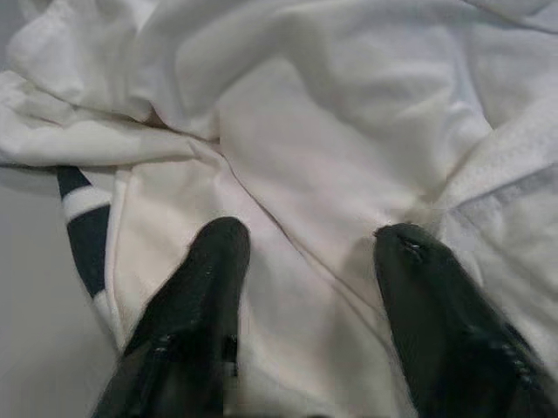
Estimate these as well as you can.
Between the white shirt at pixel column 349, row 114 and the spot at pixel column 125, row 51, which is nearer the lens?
the white shirt at pixel column 349, row 114
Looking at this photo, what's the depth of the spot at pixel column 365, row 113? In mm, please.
~117 millimetres
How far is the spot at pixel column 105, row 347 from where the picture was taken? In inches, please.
~5 inches
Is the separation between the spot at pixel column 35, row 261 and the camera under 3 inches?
nope
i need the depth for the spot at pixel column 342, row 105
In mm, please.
~119 millimetres
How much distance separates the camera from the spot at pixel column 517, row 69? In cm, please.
~11 centimetres
